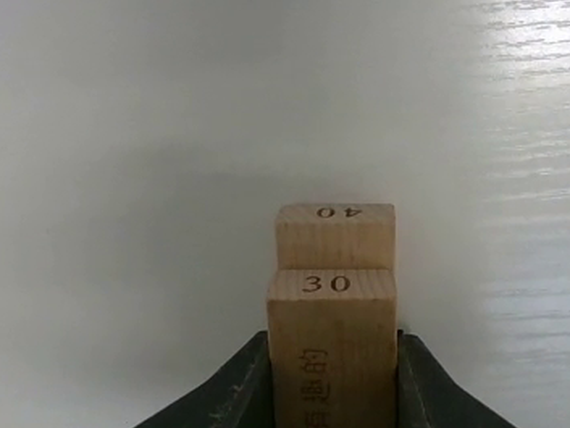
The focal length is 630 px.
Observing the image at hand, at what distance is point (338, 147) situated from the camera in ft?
0.447

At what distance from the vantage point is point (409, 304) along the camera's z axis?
0.143 metres

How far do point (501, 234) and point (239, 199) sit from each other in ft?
0.191

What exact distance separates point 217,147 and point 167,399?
2.61 inches

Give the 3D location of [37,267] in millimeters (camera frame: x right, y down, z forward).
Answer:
(-58, 13, 158)

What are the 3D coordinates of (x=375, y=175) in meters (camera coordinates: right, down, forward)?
(0.020, -0.008, 0.136)

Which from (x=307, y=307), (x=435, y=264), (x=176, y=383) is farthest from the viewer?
(x=176, y=383)

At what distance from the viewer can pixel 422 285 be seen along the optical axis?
0.141m

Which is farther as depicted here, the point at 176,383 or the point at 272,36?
the point at 176,383

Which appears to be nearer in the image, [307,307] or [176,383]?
[307,307]

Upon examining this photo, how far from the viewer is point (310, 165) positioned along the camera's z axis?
138mm

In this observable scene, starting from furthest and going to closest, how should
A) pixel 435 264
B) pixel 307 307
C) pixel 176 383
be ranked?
1. pixel 176 383
2. pixel 435 264
3. pixel 307 307

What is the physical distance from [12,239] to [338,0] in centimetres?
9.3

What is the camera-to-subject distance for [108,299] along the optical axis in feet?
0.514

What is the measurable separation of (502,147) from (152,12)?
0.077 m

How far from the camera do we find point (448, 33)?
126 mm

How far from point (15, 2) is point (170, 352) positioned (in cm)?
8.3

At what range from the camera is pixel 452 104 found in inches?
5.09

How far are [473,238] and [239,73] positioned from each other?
6.1 cm

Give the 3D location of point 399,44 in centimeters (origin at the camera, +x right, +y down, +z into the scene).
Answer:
(2.3, -3.4, 12.8)

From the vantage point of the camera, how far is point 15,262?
15.8 cm

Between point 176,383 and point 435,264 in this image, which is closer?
point 435,264

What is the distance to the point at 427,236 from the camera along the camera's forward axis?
0.138m
